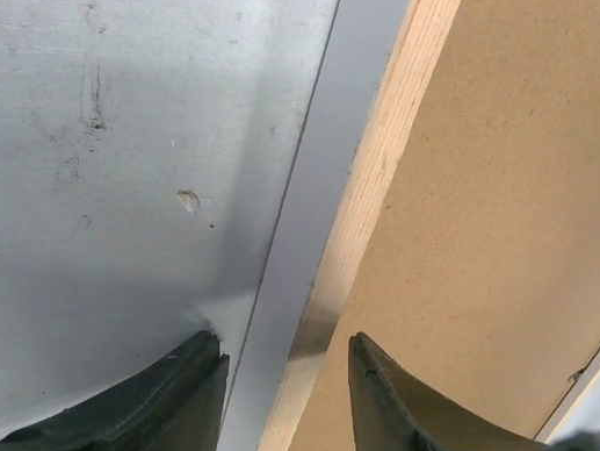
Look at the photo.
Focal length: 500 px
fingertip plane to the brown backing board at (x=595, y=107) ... 3.2 in.
